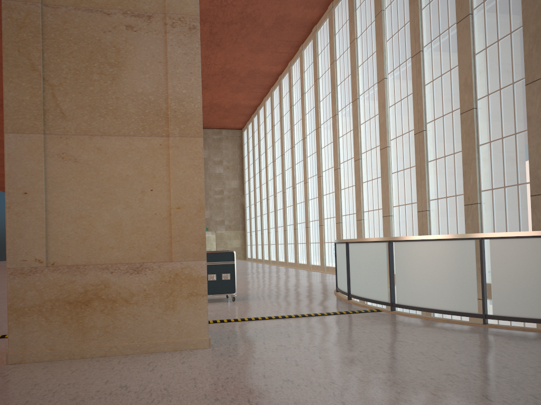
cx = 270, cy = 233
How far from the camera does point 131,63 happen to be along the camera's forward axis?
25.1 ft

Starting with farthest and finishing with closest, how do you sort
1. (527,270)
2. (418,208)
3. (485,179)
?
(418,208), (485,179), (527,270)

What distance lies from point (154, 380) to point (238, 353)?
165 cm

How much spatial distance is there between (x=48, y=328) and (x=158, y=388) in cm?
266

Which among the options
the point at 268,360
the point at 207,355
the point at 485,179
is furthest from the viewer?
the point at 485,179

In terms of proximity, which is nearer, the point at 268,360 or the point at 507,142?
the point at 268,360

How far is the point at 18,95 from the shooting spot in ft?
23.7

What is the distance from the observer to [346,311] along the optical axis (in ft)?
36.2

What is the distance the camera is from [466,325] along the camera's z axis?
9044 millimetres

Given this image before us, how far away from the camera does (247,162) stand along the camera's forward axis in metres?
60.6

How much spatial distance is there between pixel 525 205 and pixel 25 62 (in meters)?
14.4

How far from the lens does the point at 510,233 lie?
28.1ft

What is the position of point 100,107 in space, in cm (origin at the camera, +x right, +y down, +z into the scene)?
(-273, -202, 751)

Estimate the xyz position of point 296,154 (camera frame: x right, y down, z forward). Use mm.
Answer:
(2166, -6632, 39514)

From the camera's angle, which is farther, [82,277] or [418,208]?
[418,208]

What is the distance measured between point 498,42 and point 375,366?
1428 centimetres

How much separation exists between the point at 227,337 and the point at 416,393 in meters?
4.22

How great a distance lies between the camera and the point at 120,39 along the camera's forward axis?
7.62 metres

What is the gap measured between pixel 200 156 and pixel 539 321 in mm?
6591

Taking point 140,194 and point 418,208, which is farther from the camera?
point 418,208

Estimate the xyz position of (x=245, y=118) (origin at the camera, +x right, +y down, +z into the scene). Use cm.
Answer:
(-310, -1412, 5772)

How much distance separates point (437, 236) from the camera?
9695mm

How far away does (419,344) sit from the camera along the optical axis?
753 centimetres
